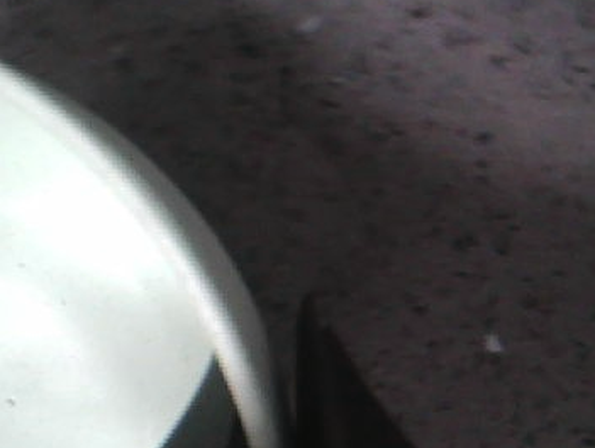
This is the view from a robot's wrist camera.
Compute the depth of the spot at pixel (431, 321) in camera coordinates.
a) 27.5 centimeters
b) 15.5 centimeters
b
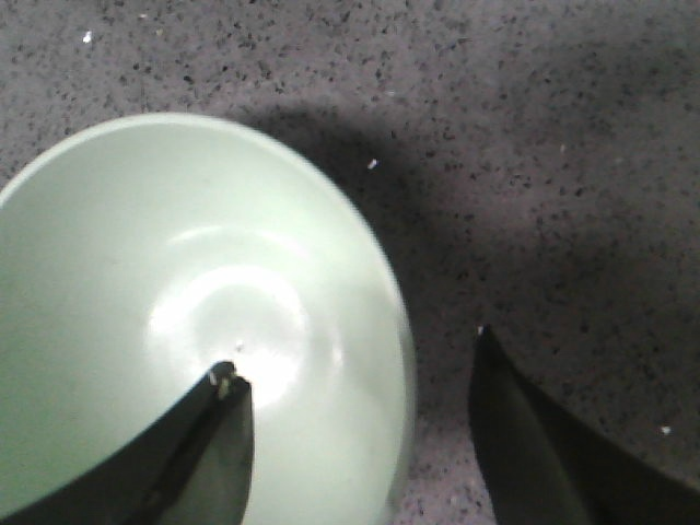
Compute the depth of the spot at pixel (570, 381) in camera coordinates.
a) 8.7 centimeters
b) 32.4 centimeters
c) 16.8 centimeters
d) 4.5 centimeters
c
